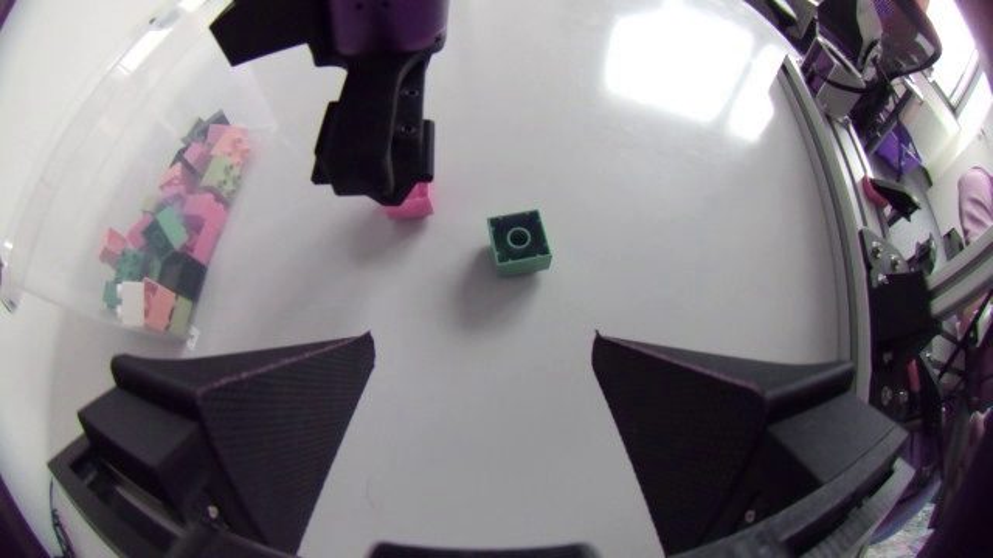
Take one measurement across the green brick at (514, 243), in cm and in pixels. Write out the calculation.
Real size ≈ 3.3 cm
Edges: (491, 248), (547, 238)
Apparent size = √((547 − 491)² + (248 − 238)²) = 57 px
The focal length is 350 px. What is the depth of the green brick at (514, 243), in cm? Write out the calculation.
Depth = focal length × real size / apparent size = 350 × 3.3 / 57 = 20.3 cm
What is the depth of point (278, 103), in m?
0.316
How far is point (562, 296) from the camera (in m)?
0.204
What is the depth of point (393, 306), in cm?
20.9
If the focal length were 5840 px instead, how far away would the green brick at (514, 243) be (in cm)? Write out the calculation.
Depth = focal length × real size / apparent size = 5840 × 3.3 / 57 = 338.1 cm
